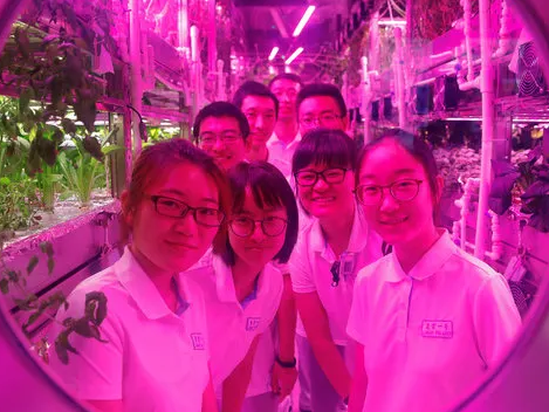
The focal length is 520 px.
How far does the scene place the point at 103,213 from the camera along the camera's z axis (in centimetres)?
189

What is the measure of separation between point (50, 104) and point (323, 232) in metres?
0.95

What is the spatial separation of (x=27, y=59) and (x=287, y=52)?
20.0ft

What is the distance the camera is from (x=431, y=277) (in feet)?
3.86

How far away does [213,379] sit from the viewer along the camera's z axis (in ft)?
4.52

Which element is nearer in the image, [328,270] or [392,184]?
[392,184]

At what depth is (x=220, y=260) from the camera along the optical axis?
1406mm

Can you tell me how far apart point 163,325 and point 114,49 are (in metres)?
1.21

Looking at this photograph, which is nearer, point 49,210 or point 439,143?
point 49,210

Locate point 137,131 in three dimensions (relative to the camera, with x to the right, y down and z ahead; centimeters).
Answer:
(-53, -29, 200)

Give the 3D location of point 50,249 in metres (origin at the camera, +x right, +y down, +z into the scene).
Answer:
(-0.67, 0.13, 1.56)

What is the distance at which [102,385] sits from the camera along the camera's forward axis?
953 mm

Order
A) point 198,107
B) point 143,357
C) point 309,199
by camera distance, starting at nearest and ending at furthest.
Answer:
1. point 143,357
2. point 309,199
3. point 198,107

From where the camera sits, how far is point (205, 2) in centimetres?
470

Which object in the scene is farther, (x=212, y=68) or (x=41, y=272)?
(x=212, y=68)

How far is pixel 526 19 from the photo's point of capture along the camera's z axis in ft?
2.09

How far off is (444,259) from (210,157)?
57cm

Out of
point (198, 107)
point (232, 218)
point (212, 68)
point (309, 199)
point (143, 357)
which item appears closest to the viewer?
point (143, 357)

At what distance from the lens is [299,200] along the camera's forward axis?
1622 millimetres

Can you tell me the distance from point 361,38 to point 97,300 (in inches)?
204

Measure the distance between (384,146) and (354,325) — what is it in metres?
0.50

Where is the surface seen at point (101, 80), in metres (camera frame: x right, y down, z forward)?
(-0.55, -0.40, 1.63)

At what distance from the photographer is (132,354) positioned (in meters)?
1.04
